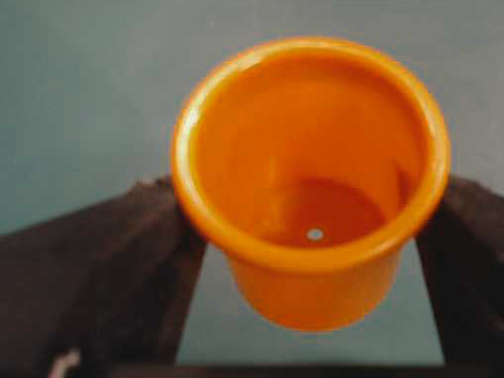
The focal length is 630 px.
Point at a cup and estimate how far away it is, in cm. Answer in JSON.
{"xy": [311, 143], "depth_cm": 14.7}
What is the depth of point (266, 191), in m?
0.154
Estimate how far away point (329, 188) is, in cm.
15.5
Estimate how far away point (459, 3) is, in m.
0.242
